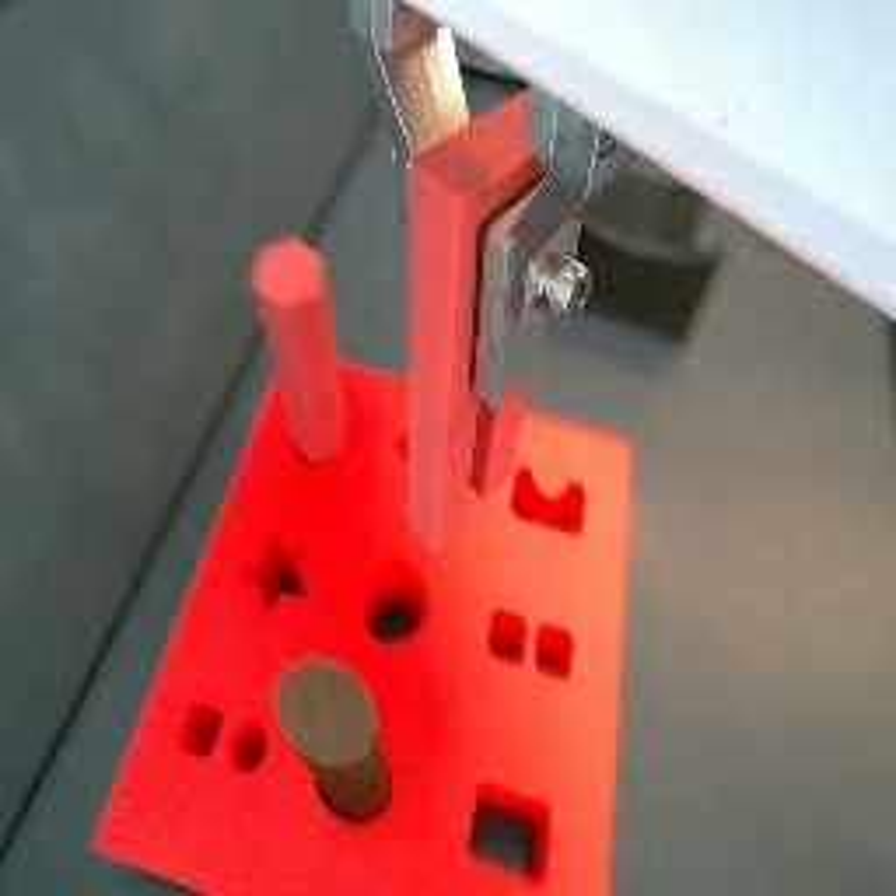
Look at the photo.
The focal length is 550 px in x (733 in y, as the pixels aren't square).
> To slide the red peg away from the centre of the photo, which side of it should you push on, right or left?
right
> Which side of the thin red bar, right or left in the image, would need padding to protect it from a sideways knock against the red peg?
left
> After turning the picture upside down, would the dark cylinder @ [334, 736] end up nearer the bottom edge than the thin red bar?
no
> In a re-render with exponential distance fog, which would show stronger contrast, the dark cylinder @ [334, 736] or the red peg?
the dark cylinder
> If you slide a sheet of paper up over the printed photo from its bottom edge, which of the red peg or the dark cylinder @ [334, 736] gets hidden first?
the dark cylinder
